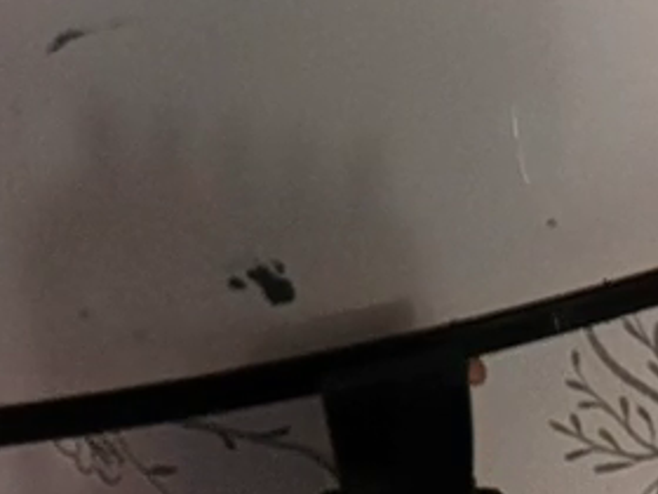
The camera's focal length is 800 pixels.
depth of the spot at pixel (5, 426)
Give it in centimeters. 9.6 centimeters
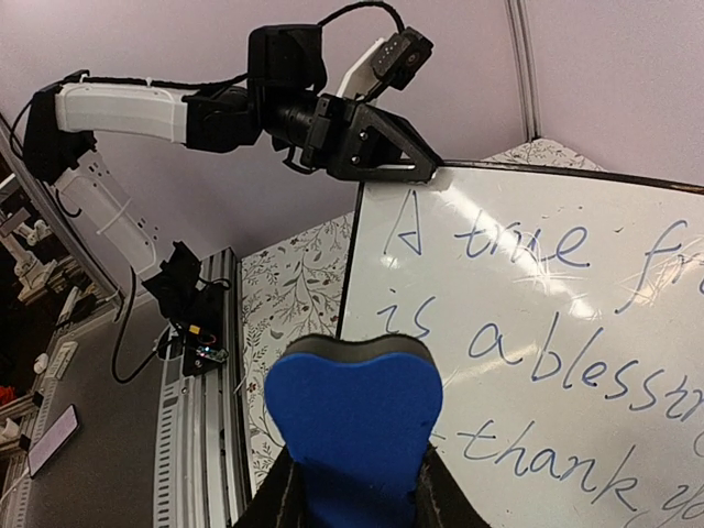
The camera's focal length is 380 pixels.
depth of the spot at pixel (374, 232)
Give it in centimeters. 32.3 centimeters
